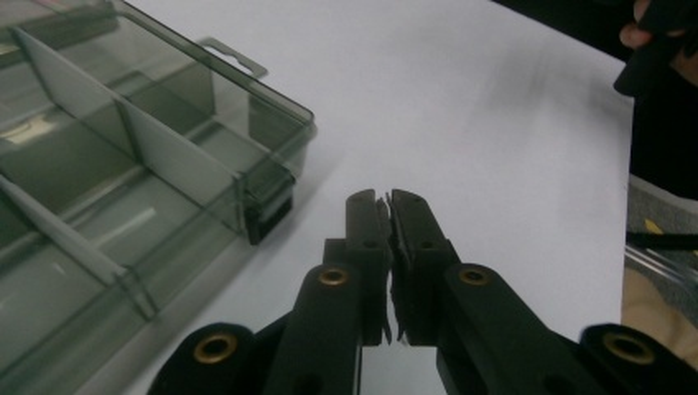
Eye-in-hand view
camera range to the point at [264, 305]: 5.8 inches
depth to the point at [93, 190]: 6.1 inches
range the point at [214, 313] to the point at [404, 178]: 4.8 inches
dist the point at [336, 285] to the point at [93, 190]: 5.6 inches
